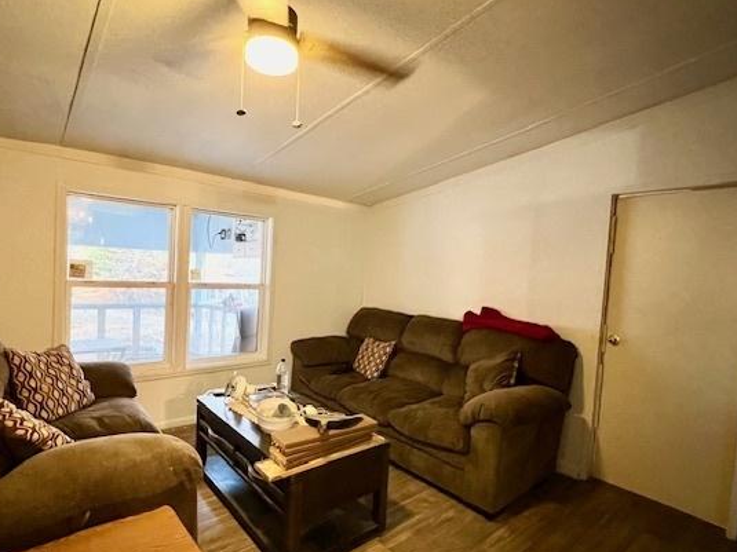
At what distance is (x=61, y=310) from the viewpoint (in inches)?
107

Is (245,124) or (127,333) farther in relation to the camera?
(127,333)

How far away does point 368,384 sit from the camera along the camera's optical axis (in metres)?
3.15

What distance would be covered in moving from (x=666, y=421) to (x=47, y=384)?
3.60 metres

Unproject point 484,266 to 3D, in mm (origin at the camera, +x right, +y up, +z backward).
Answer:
(974, 74, -3394)

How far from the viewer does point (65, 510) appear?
1132 millimetres

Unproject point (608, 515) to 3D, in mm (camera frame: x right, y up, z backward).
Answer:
(1398, -1408, -2300)

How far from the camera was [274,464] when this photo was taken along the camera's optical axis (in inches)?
65.5

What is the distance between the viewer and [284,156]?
3.09 metres

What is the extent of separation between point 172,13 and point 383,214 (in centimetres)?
295

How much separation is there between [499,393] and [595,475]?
1183 millimetres

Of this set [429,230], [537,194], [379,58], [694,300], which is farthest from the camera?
[429,230]

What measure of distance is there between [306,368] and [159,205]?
187 cm

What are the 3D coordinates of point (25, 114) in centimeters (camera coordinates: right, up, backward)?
(-198, 92, -223)

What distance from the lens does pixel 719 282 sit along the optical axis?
7.71ft

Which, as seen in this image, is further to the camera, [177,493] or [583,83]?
[583,83]

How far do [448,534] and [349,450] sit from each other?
0.74 m

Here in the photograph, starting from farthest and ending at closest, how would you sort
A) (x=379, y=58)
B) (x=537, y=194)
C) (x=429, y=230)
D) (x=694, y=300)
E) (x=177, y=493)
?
(x=429, y=230), (x=537, y=194), (x=694, y=300), (x=379, y=58), (x=177, y=493)

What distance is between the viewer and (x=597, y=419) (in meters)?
2.74

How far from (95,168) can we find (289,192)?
162 centimetres

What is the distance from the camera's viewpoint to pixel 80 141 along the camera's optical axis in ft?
8.60

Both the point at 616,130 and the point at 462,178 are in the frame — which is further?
the point at 462,178

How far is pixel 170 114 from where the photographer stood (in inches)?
93.9
